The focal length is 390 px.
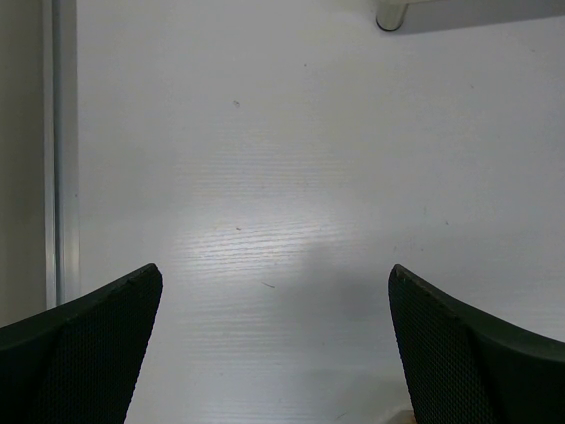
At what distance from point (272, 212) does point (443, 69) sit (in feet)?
0.66

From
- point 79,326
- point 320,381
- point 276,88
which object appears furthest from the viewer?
point 276,88

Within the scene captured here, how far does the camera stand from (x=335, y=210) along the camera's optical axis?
35.1 centimetres

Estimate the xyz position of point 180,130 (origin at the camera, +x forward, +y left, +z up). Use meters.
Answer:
(0.370, 0.095, 0.076)

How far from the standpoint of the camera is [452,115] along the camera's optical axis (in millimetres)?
352

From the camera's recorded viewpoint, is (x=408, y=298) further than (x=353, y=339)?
No

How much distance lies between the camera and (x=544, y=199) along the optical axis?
0.34 meters

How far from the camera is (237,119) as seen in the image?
36.7 cm

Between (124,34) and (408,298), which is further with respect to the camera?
(124,34)

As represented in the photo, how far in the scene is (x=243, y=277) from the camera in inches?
13.79

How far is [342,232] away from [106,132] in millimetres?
241

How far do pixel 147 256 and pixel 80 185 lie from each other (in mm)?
95

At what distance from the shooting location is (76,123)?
379 mm

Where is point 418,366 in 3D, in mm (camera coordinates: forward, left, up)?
(109, -39, -44)

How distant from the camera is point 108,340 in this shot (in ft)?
0.35

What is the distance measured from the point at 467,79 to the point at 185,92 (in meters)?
0.26

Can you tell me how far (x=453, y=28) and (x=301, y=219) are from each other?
0.22 m

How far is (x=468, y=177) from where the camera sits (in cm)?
34.4

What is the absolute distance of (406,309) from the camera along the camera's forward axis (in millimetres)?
121

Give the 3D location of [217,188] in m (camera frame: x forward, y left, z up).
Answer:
(0.361, 0.059, 0.021)

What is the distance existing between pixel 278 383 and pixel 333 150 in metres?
0.21

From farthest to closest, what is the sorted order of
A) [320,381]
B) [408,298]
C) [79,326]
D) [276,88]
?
[276,88] > [320,381] > [408,298] > [79,326]

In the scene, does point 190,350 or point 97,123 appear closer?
point 190,350
